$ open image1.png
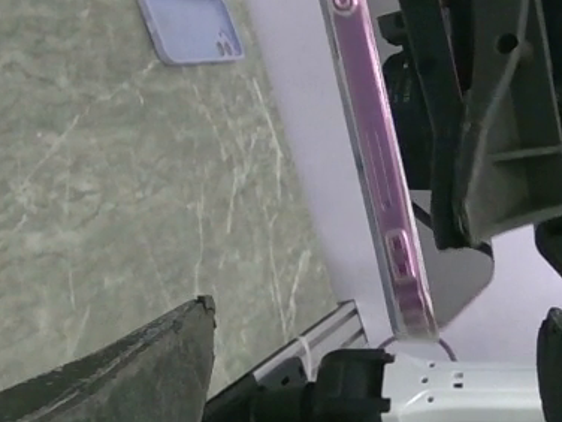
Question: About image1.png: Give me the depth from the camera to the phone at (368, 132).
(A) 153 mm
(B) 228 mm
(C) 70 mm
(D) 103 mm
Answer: (A) 153 mm

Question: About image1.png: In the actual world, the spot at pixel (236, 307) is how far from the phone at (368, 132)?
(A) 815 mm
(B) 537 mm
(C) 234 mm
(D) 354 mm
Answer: (B) 537 mm

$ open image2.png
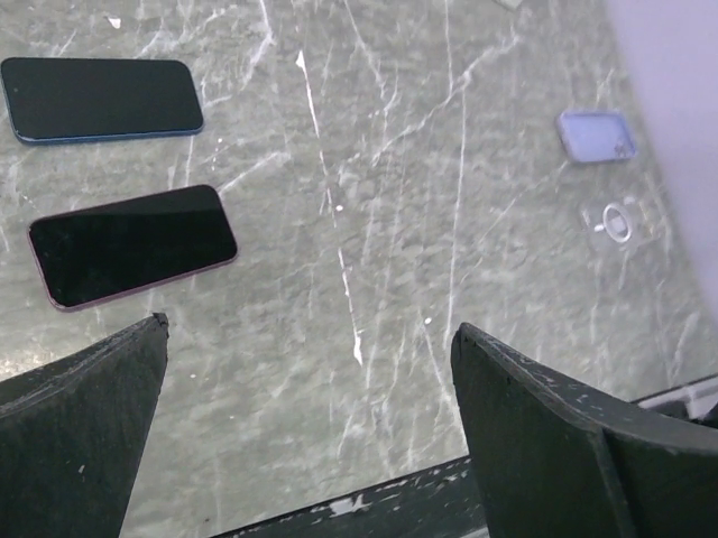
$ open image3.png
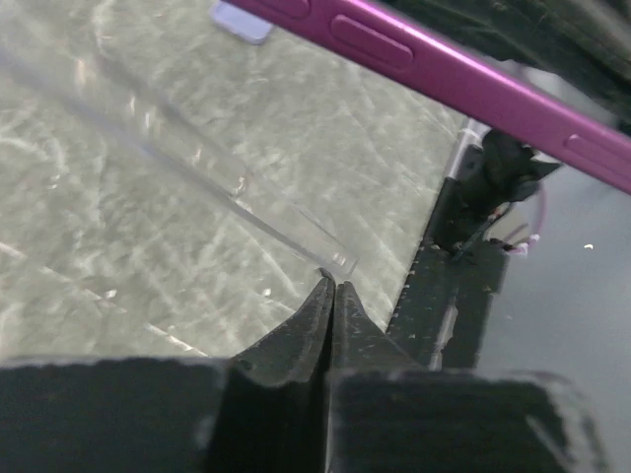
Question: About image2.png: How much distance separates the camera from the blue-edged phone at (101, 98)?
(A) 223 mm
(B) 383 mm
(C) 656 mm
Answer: (B) 383 mm

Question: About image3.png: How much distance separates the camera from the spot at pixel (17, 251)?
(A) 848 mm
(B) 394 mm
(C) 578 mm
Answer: (B) 394 mm

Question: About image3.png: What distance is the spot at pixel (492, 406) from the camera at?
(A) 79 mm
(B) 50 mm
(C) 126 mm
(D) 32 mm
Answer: (D) 32 mm

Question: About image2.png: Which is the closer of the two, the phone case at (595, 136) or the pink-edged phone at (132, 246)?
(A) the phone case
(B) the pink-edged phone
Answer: (B) the pink-edged phone

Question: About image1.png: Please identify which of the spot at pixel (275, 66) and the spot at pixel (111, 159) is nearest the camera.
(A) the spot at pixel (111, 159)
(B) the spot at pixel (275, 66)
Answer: (A) the spot at pixel (111, 159)

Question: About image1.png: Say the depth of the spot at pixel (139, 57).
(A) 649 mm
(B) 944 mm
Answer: (A) 649 mm

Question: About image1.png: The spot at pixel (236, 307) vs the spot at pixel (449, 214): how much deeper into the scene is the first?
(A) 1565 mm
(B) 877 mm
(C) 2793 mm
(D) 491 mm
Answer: (D) 491 mm

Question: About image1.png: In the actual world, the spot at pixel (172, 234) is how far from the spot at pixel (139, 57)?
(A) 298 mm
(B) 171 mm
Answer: (B) 171 mm

